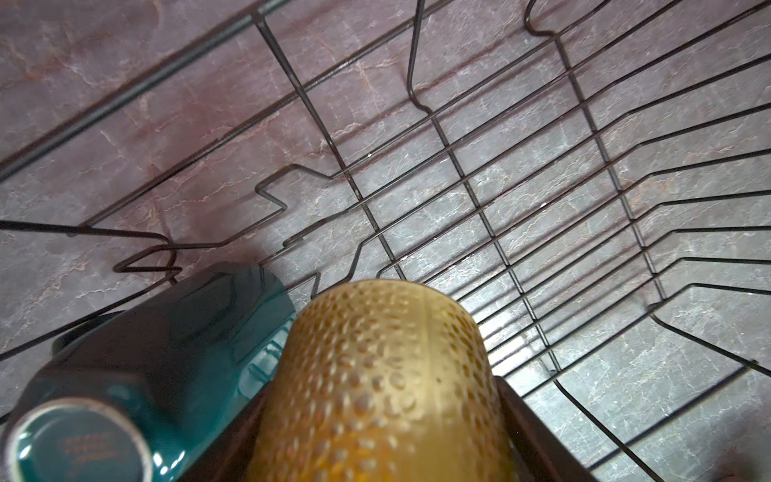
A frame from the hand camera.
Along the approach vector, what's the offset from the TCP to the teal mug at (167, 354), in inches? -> Projected onto the approach axis, the distance from the fingertips to the teal mug at (167, 354) comes to 0.5 inches.
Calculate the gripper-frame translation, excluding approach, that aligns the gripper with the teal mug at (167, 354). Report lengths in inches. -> The end effector points straight at the teal mug at (167, 354) after shifting 3.3 inches to the left and 0.1 inches up.
